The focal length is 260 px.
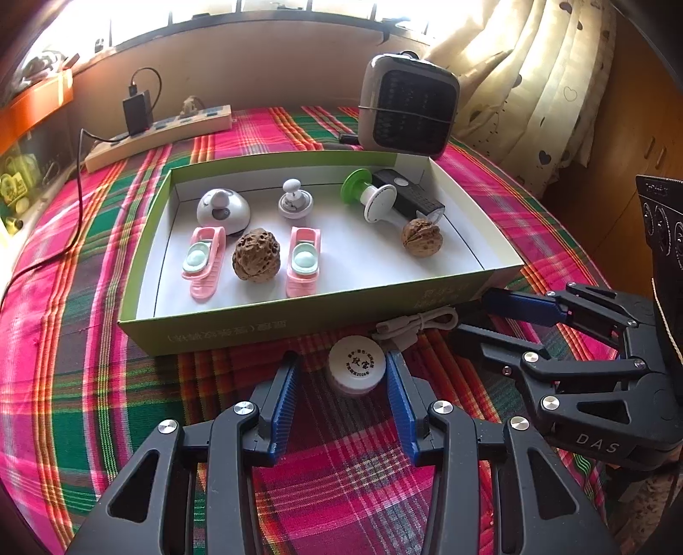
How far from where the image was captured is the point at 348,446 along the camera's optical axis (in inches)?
4.14

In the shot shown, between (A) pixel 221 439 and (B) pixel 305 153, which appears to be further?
(B) pixel 305 153

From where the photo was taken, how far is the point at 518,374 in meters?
0.093

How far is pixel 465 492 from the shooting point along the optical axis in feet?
0.139

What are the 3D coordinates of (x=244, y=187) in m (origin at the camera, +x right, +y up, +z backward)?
(-0.082, 0.087, -0.199)

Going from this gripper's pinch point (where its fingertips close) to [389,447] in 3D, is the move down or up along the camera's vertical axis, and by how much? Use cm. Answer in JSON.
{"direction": "down", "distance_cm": 3.9}

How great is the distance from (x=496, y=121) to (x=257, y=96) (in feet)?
2.041

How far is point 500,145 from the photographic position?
55.9cm

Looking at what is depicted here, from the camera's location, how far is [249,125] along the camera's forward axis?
32.5 cm

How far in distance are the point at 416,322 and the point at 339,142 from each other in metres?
0.270

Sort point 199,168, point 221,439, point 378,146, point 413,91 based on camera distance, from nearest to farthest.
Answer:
1. point 221,439
2. point 199,168
3. point 413,91
4. point 378,146

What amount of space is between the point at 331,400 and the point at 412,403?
5.1 cm

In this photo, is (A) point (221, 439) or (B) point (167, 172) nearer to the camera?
(A) point (221, 439)

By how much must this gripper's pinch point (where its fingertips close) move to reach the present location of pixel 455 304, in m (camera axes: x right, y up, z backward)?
(0.076, 0.025, -0.033)

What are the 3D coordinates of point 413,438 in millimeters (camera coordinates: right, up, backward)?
(22, -44, -68)

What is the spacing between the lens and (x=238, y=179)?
193 millimetres

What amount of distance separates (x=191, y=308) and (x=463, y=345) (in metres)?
0.150

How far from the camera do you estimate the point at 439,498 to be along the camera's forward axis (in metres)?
0.043

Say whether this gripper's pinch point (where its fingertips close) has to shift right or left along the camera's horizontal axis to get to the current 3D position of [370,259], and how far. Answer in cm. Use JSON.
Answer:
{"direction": "right", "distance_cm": 2.0}

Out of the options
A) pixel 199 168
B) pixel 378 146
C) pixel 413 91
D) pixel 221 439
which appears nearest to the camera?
pixel 221 439

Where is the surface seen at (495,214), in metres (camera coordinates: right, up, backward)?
(0.177, 0.087, -0.255)

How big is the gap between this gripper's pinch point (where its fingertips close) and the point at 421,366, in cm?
4.5

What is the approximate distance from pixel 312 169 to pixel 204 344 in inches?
6.50

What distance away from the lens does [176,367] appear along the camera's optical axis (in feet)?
0.371

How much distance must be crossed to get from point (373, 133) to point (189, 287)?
24.5 centimetres

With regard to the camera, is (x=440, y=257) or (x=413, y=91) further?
(x=413, y=91)

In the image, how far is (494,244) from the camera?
0.173 meters
